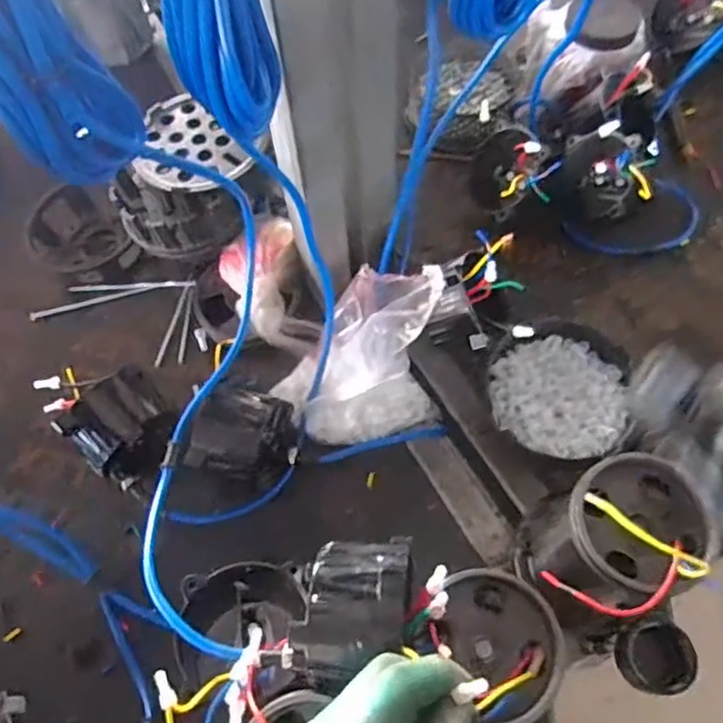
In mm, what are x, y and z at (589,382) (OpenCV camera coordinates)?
(225, 21, 634)

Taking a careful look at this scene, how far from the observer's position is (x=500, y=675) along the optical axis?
39.9 cm

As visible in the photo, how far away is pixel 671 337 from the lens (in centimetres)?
69.6

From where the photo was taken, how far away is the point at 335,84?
44.9 centimetres

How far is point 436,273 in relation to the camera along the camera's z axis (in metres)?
0.601

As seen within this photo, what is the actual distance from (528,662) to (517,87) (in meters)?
0.671

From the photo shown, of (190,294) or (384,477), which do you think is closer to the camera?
(384,477)

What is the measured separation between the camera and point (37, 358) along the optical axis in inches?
27.72

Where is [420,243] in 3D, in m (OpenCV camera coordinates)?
(0.069, -0.137, 0.744)

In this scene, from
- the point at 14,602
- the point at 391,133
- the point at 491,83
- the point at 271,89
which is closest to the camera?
the point at 271,89

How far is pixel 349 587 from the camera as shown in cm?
38.0

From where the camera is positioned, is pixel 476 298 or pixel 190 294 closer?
pixel 476 298

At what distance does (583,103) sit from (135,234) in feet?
1.677

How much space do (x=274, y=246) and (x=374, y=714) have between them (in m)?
0.472

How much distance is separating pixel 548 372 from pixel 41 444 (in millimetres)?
522

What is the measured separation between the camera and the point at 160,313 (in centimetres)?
77.5

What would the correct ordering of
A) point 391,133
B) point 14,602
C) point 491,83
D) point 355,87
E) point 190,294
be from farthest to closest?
point 491,83 → point 190,294 → point 14,602 → point 391,133 → point 355,87

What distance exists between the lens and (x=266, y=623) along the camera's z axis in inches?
19.64

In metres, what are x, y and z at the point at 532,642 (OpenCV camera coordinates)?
(0.109, 0.179, 0.408)

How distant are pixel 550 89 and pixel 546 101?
16 mm

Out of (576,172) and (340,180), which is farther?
(576,172)

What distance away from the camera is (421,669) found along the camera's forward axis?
0.319 metres

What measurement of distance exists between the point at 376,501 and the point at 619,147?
1.472 feet
